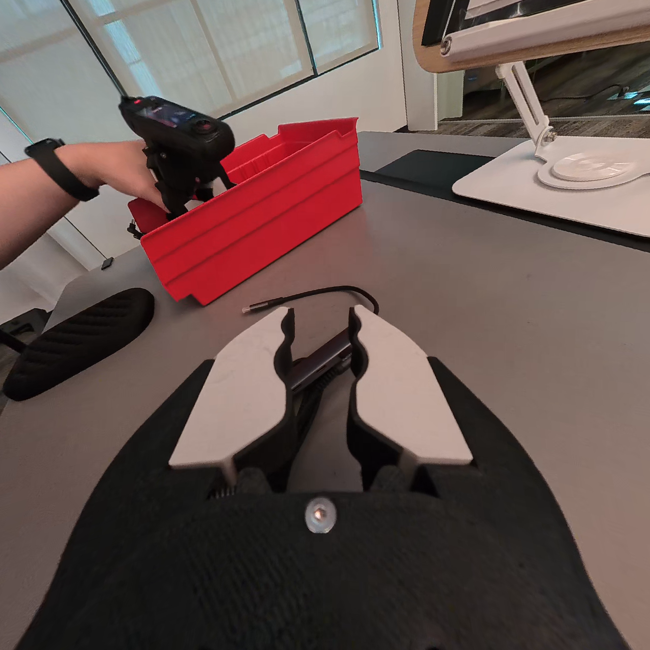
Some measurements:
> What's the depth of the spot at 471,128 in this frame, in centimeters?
Approx. 255.2cm
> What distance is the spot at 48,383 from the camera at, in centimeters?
Approx. 31.5cm
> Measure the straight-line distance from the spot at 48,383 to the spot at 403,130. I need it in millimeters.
Approx. 3789mm
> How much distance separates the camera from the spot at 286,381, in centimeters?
Approx. 19.5cm
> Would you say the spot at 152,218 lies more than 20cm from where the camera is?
Yes
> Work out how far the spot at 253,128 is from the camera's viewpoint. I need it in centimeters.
Approx. 242.5cm
